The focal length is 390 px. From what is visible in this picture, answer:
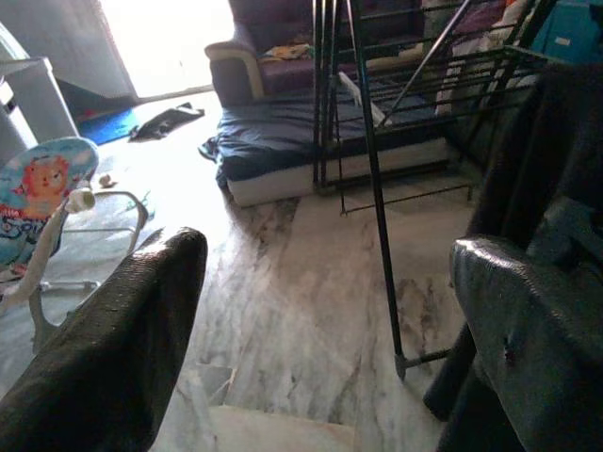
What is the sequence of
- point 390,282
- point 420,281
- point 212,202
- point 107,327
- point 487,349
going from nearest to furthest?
point 107,327, point 487,349, point 390,282, point 420,281, point 212,202

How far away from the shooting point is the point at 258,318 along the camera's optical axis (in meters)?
1.029

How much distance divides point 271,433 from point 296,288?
40.1 centimetres

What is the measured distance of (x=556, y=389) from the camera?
62 mm

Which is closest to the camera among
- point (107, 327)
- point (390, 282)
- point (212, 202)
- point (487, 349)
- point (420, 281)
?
point (107, 327)

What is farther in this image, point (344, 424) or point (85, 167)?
point (85, 167)

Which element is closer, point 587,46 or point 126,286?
point 126,286

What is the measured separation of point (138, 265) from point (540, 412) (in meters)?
0.077

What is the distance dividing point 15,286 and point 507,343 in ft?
3.919

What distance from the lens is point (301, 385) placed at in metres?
0.867

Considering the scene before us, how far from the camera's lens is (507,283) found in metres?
0.075

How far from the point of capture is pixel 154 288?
6.8cm

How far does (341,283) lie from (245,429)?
0.457 metres

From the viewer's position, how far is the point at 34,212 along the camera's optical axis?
122.4cm

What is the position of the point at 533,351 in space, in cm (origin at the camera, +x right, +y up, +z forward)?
(4.1, -2.3, 6.8)

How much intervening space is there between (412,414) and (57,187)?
1.238 m

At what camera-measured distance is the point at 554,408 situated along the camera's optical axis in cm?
6.2

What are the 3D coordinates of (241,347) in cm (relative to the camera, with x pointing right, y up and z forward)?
(-16.1, -31.1, 96.4)

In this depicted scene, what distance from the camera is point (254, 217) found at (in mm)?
1397

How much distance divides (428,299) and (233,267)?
58.5cm

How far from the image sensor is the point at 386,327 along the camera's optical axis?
96.5 cm

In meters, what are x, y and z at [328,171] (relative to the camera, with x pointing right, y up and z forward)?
(0.081, 0.187, 1.375)

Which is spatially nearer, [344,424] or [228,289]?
[344,424]
